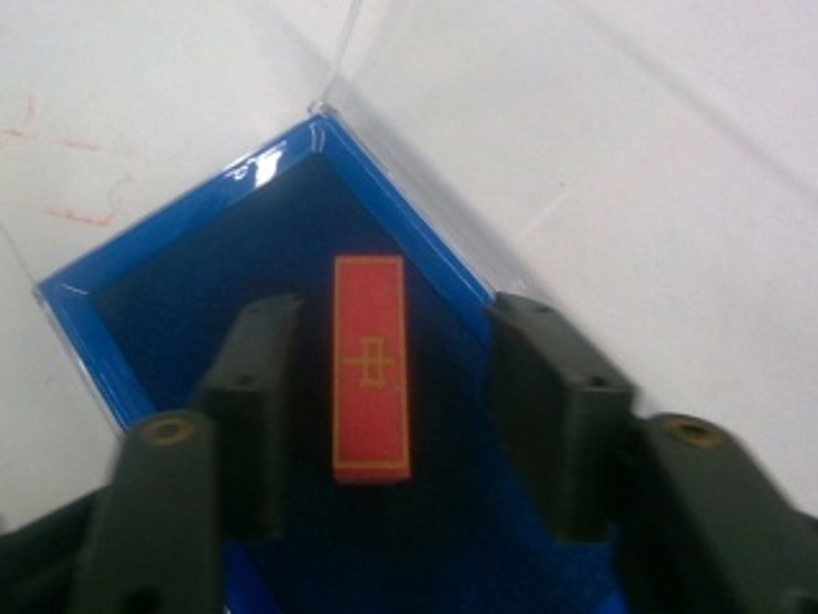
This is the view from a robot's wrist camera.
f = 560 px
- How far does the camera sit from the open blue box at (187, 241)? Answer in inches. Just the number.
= 5.2
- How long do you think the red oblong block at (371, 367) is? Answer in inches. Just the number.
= 1.6
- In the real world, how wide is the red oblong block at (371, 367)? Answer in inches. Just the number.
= 0.5
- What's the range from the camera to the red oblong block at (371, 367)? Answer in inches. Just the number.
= 3.4
